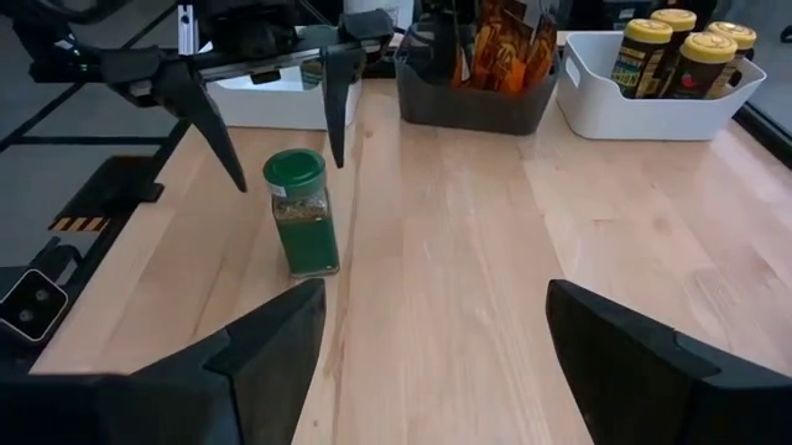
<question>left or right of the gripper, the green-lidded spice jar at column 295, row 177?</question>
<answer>For the green-lidded spice jar at column 295, row 177, it's left.</answer>
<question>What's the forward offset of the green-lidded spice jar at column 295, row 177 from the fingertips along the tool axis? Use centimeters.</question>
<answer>Roughly 17.8 cm.</answer>
